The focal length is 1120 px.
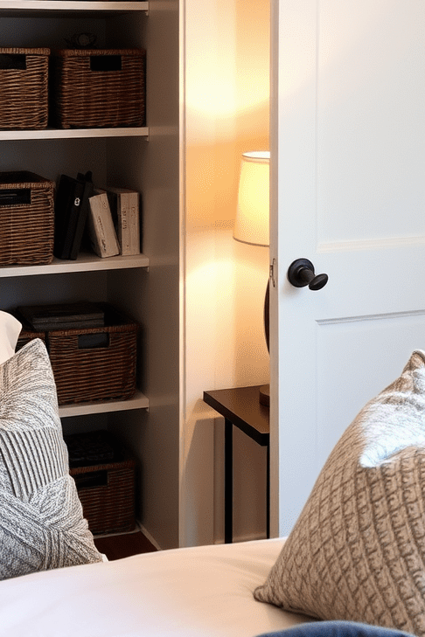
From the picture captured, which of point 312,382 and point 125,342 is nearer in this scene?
point 312,382

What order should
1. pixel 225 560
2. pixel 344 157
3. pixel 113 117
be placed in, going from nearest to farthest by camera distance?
pixel 225 560
pixel 344 157
pixel 113 117

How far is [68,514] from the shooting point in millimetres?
2050

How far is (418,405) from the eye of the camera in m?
1.83

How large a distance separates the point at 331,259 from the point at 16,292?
1.38 metres

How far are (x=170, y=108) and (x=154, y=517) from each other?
4.18ft

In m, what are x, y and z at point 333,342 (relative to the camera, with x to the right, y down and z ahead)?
(0.31, 0.06, 2.90)

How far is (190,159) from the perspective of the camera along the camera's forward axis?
9.79ft

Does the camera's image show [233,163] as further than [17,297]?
No

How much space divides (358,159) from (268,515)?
1.03m

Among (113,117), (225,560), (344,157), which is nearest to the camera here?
(225,560)

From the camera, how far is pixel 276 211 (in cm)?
274

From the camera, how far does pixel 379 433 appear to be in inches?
68.7

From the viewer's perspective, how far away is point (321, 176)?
2801 mm

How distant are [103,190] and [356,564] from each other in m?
2.17

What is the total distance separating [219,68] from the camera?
116 inches

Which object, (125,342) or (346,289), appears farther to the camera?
(125,342)

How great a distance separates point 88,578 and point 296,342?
110cm

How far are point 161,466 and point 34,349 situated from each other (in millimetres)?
1218

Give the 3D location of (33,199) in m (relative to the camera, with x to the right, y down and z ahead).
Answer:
(-0.53, -0.35, 3.27)

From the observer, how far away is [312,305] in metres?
2.83

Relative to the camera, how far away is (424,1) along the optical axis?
9.32 ft

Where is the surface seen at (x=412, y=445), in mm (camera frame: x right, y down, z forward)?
(301, 189, 1726)
